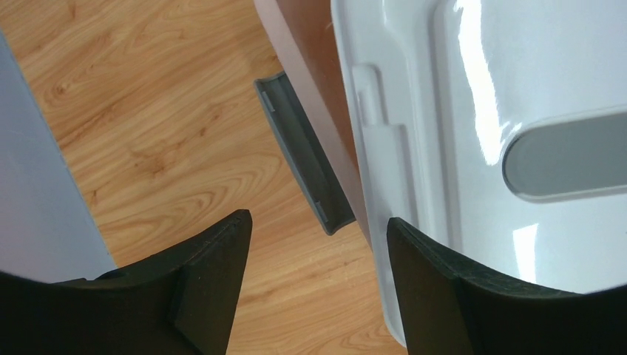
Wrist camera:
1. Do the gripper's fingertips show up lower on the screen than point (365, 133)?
Yes.
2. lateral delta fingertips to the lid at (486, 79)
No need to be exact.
8cm to the right.
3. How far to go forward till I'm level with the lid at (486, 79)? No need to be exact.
5cm.
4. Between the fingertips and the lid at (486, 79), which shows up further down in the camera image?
The fingertips.
